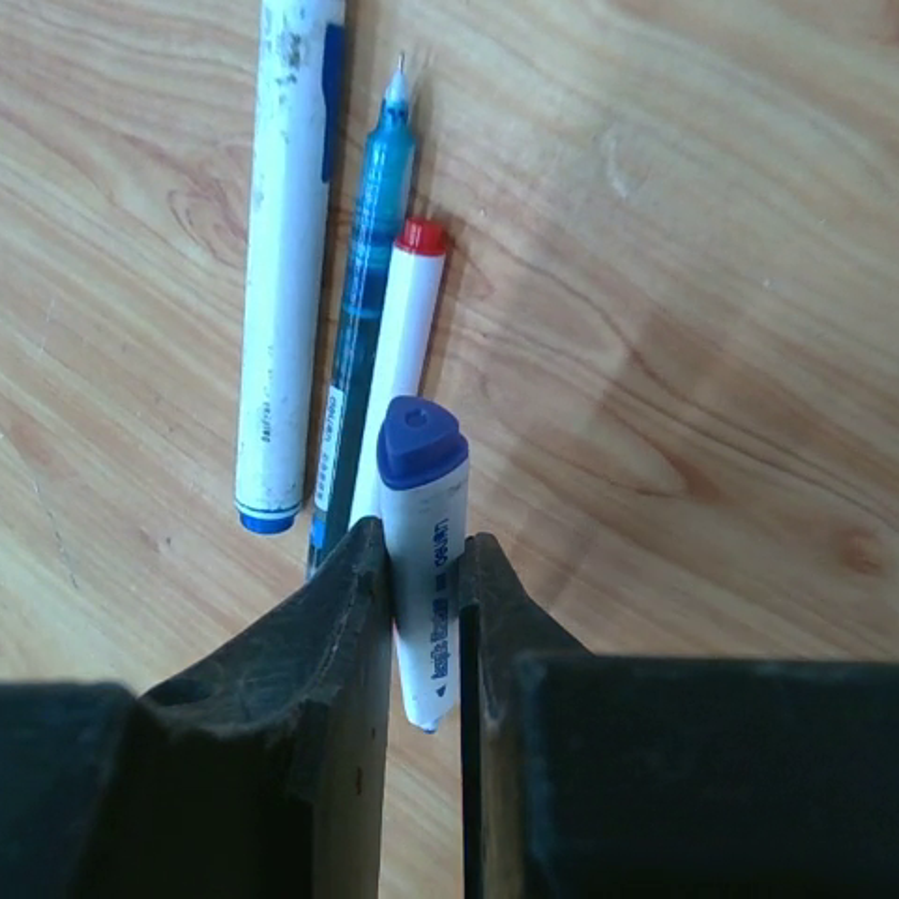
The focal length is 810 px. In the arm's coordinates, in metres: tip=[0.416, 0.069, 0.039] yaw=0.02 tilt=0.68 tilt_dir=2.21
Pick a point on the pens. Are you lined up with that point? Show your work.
Pens: pixel (283, 263)
Where the gripper would land if it went straight down: (482, 496)
Gap right in the picture ≈ -0.037 m
Gap up in the picture ≈ 0.049 m
Picture right, in the arm's axes = (cos(yaw), sin(yaw)) = (cos(0.02), sin(0.02)) = (1.000, 0.020)
Picture up, in the arm's axes = (-sin(yaw), cos(yaw)) = (-0.020, 1.000)
Move = gap right × picture right + gap up × picture up = -0.037 × (1.000, 0.020) + 0.049 × (-0.020, 1.000) = (-0.038, 0.048) m
Target = tip + move = (0.416, 0.069) + (-0.038, 0.048) = (0.378, 0.117) m
Length of the move = √((-0.038)² + 0.048²) = 0.061 m
Lined up (within 0.02 m)? 0.061 ≥ 0.02, so no
